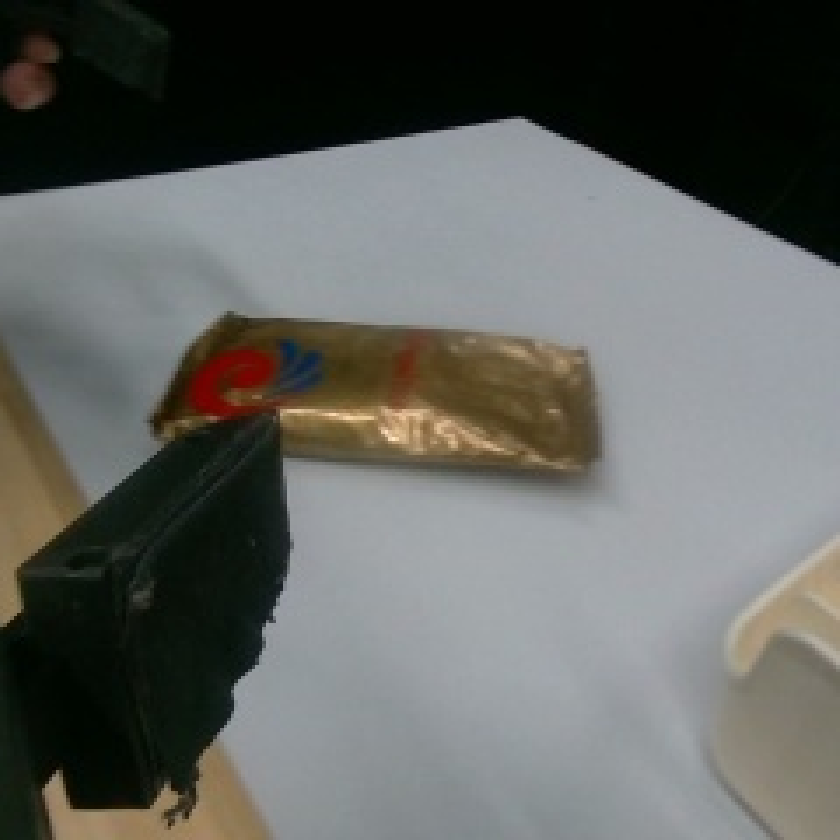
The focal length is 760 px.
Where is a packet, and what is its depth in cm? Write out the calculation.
Pixel: (390, 397)
Endpoints: (172, 380), (598, 408)
Size in the image = sqrt((598 - 172)^2 + (408 - 380)^2) = 427 px
Real size ≈ 19.7 cm
Distance = focal length * real size / size in the image = 760 * 19.7 / 427 = 35.1 cm
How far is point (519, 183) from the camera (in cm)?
62.2
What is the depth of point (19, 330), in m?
0.399
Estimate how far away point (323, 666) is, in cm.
26.1
